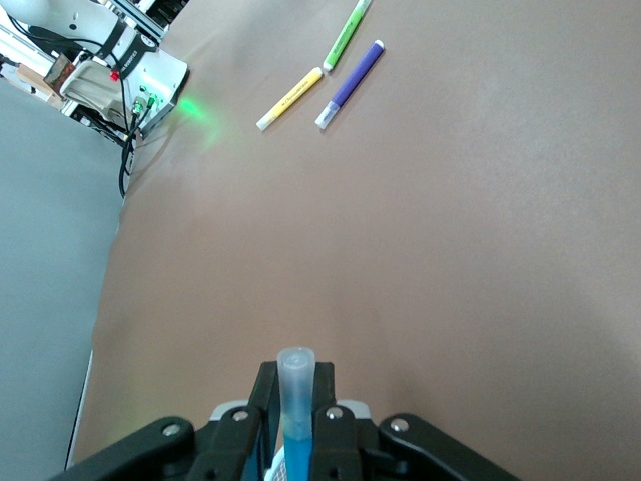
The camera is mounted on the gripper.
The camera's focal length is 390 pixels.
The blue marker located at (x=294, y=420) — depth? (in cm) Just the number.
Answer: 15.6
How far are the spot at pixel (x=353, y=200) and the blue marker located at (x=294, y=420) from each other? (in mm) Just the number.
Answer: 302
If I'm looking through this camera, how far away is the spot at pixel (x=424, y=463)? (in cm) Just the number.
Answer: 9.5
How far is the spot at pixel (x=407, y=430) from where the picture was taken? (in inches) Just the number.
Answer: 4.2
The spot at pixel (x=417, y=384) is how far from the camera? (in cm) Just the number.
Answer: 29.8
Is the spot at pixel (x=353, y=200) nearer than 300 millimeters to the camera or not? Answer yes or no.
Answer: no
